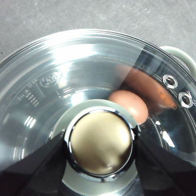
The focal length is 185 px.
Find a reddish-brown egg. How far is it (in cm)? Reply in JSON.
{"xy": [130, 105], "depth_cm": 22.6}
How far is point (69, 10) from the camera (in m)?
0.393
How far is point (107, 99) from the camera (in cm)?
22.8
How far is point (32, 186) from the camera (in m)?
0.073
